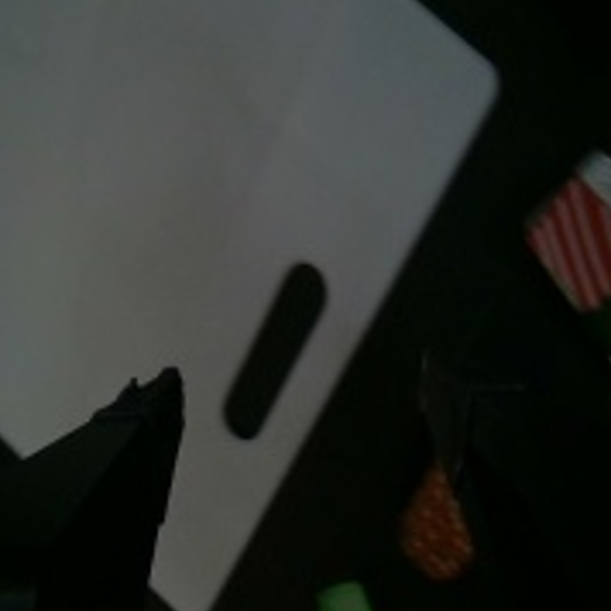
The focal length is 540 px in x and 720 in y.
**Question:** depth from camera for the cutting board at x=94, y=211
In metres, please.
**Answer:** 0.30

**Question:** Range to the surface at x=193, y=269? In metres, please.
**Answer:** 0.29

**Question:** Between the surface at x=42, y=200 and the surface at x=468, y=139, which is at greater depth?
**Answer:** surface at x=42, y=200

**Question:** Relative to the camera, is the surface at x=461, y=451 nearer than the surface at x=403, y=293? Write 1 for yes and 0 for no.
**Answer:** 1

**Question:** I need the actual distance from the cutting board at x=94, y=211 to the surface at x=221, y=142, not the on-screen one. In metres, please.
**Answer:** 0.08

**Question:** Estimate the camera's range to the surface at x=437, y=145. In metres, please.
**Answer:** 0.25

